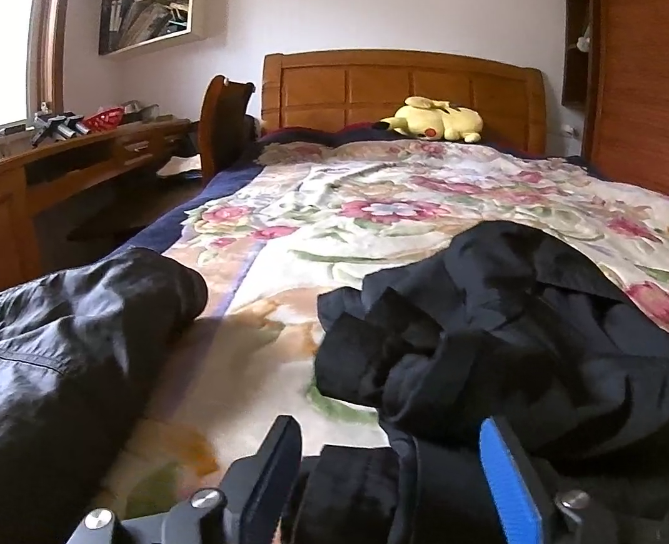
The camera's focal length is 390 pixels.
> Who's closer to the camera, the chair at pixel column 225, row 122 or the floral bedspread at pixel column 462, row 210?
The floral bedspread is in front.
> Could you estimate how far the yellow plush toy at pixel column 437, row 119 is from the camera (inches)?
About 60.1 in.
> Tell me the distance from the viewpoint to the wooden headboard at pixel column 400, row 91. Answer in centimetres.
Maybe 168.6 cm.
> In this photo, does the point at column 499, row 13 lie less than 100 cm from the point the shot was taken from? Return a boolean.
false
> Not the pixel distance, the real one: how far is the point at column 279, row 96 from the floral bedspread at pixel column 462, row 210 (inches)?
Best guess: 52.8 in.
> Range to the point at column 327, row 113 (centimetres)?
Maybe 172.0 cm.
